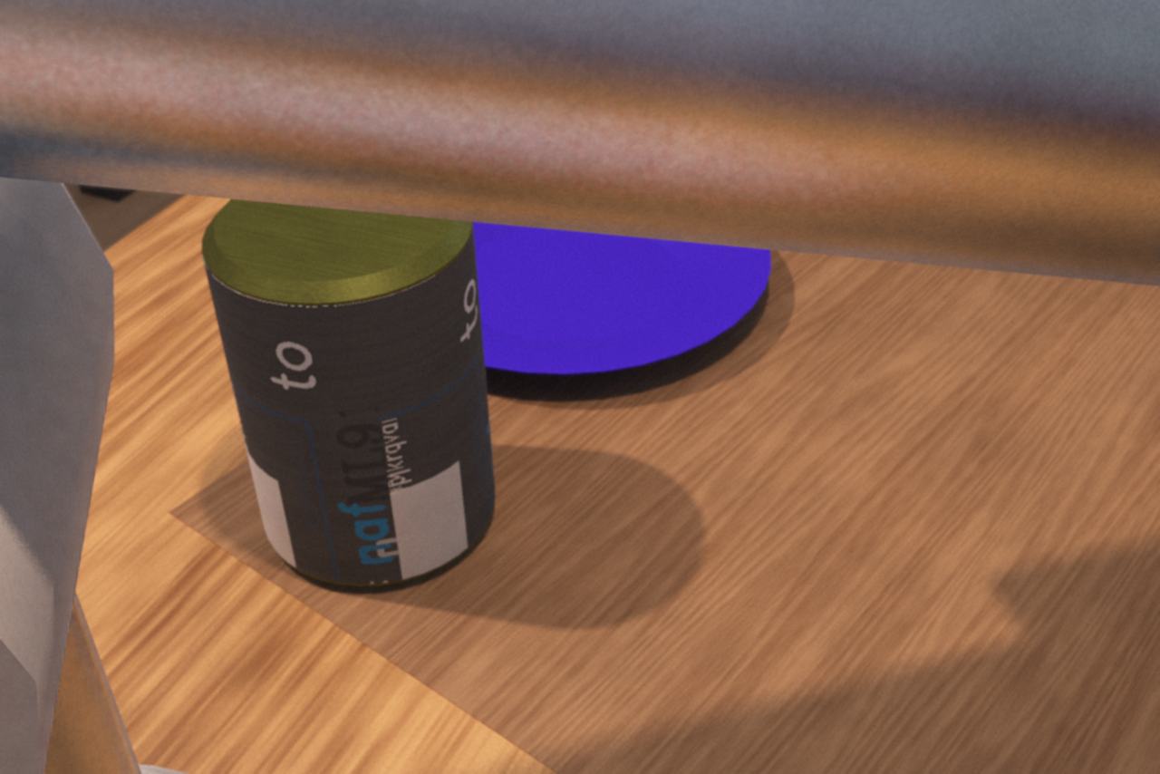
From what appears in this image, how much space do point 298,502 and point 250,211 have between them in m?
0.084

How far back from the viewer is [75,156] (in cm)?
15.5

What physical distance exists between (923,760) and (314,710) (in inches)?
6.49

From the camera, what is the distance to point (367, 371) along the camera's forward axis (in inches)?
13.91

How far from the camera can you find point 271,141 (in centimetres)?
15.6

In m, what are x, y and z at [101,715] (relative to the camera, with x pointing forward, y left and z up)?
(0.227, 0.081, -0.056)

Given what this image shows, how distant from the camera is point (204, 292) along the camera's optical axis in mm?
539

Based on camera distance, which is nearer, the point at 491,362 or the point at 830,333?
the point at 491,362

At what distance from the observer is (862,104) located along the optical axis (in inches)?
6.84

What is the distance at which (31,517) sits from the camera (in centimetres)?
17.1

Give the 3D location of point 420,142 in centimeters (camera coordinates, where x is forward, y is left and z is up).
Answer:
(16.1, 1.9, 2.9)

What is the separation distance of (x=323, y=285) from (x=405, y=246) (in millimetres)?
25

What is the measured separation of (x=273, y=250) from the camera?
0.352 metres

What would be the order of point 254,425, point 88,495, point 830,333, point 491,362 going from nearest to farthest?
point 88,495
point 254,425
point 491,362
point 830,333

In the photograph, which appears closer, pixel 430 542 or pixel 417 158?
pixel 417 158

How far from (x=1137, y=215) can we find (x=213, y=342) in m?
0.383

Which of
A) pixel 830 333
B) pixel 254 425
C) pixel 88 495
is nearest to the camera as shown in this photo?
pixel 88 495

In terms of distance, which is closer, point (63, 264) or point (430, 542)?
point (63, 264)

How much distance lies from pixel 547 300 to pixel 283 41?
1.229 ft

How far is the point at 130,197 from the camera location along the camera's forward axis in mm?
2438

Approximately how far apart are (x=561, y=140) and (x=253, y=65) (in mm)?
39

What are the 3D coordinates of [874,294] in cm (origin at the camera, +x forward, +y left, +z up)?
(52.6, -11.6, 3.7)

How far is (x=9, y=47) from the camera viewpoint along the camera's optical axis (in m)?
0.140
